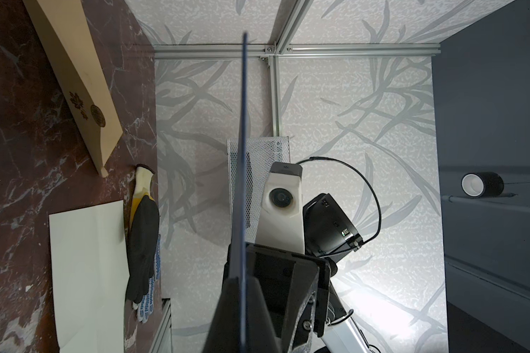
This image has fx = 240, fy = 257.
(1) Must the jaws be moved left so they line up with the paper located at column 91, row 273? Answer yes or no.
Solution: Yes
(2) Determine the axial distance between the fingertips and the paper located at column 91, row 273. Give it in centimeters.
Solution: 15.4
